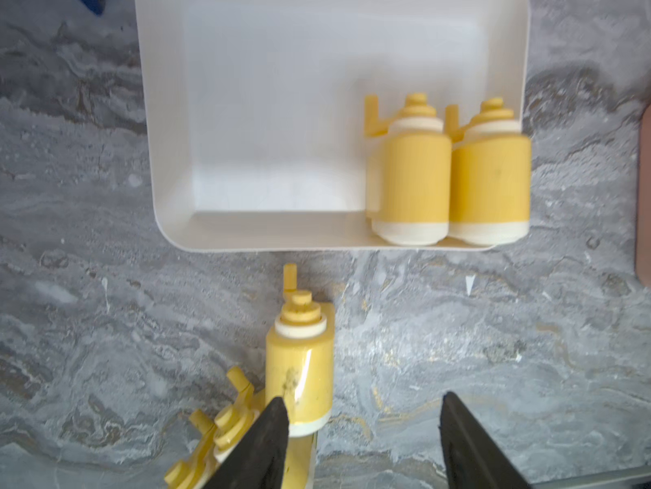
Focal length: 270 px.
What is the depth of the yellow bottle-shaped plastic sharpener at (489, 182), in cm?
16.4
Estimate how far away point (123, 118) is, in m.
0.218
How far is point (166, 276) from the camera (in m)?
0.237
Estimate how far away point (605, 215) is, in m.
0.271
